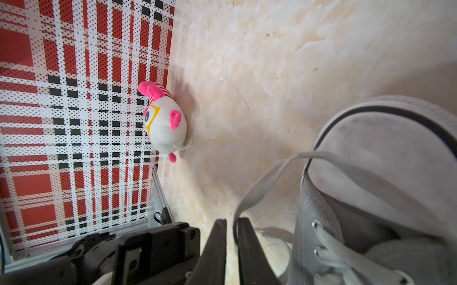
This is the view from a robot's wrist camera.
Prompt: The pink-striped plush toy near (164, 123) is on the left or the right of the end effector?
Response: left

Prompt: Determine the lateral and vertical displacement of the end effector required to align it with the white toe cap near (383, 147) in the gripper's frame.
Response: right by 76 millimetres; up by 49 millimetres

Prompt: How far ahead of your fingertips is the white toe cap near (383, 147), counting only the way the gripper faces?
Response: approximately 8 millimetres

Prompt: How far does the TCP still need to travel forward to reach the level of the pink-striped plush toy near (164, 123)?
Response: approximately 245 millimetres

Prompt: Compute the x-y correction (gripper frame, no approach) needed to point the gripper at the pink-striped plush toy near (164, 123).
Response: left by 137 millimetres; down by 31 millimetres

